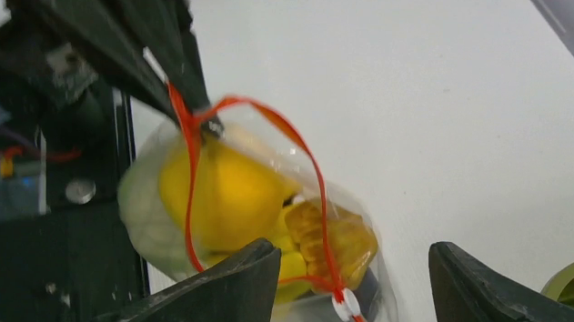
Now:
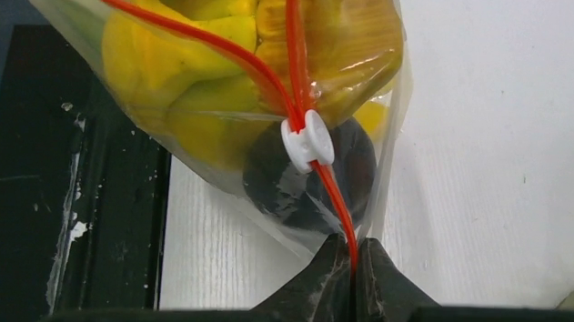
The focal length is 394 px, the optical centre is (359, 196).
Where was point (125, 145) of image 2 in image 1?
[109, 309]
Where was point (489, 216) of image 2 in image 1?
[414, 295]
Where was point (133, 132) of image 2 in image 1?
[114, 296]
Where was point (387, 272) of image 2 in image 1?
on the gripper
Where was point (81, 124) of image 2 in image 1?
[66, 300]
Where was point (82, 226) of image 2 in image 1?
out of view
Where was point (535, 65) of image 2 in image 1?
[424, 166]
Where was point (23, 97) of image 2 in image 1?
[7, 288]
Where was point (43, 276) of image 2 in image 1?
out of view
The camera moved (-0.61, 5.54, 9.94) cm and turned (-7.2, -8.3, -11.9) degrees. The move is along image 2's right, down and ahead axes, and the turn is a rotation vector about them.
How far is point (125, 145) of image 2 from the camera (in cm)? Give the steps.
Match in image 1: (109, 309)
Lens distortion: small
With the camera's turn undone = (109, 309) rotated by (7.2, 8.3, 11.9) degrees = (175, 208)
Shift in y = 208 - 145 = 63 px
Pixels from centre = 208 - 196 = 12 px
Depth = (focal length × move down - pixels from centre × move ahead) / shift = (394 × 5.54 - 12 × 9.94) / 63 = (2182.76 - 119.28) / 63 = 2063.48 / 63 = 32.8 cm
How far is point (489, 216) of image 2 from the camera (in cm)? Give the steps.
Match in image 1: (414, 295)
Lens distortion: small
With the camera's turn undone = (414, 295) rotated by (7.2, 8.3, 11.9) degrees = (454, 261)
Shift in y = 261 - 216 = 45 px
Pixels from centre = 261 - 196 = 65 px
Depth = (focal length × move down - pixels from centre × move ahead) / shift = (394 × 5.54 - 65 × 9.94) / 45 = (2182.76 - 646.1) / 45 = 1536.66 / 45 = 34.1 cm
